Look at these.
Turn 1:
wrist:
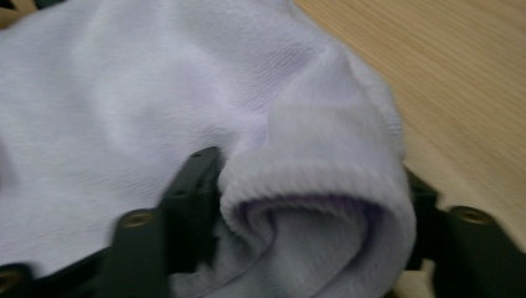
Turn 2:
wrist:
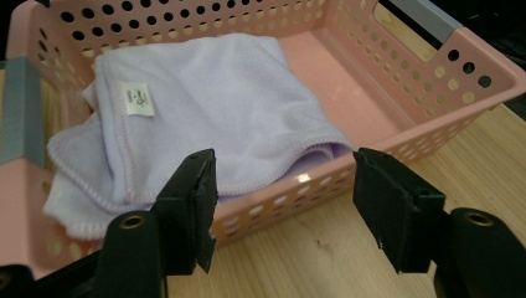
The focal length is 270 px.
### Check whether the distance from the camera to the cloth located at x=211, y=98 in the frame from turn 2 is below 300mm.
yes

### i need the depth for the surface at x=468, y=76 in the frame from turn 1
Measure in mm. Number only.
126

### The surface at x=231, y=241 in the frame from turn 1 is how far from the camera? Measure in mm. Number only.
81

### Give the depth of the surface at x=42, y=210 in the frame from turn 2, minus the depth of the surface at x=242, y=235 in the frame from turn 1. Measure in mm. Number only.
45

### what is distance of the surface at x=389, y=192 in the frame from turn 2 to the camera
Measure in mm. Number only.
75

